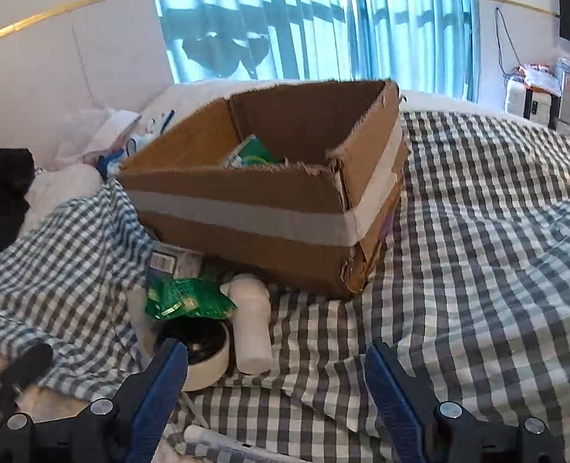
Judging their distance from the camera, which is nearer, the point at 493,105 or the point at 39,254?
the point at 39,254

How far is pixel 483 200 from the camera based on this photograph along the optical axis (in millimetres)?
338

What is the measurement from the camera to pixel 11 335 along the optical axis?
236 millimetres

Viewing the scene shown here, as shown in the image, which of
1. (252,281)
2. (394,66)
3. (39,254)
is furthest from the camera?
(394,66)

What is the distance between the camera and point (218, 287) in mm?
301

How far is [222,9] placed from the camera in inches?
44.25

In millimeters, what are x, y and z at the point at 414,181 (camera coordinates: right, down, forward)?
(177, -71, 404)

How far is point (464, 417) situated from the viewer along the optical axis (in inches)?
2.50

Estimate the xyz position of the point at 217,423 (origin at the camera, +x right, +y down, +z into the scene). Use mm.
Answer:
(-58, 166, 234)

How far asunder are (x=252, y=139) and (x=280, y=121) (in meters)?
0.138

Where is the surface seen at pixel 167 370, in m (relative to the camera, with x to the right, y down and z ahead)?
(-0.038, 0.044, 0.091)

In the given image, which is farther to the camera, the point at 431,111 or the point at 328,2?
the point at 328,2

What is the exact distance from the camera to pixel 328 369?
0.245m

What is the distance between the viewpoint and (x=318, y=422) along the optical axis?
212 millimetres

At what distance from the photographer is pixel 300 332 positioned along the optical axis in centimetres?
27.7

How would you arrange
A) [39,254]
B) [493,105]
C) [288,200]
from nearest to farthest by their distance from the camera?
[288,200] < [39,254] < [493,105]

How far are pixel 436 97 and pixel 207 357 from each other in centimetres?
67.9

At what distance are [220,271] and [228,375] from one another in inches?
4.81

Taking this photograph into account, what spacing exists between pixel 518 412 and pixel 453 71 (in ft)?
7.613

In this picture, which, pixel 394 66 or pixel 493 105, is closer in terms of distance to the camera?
pixel 493 105

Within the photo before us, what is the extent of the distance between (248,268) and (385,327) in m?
0.151

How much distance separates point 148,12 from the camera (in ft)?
2.807

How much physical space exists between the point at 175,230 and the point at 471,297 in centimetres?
30.4
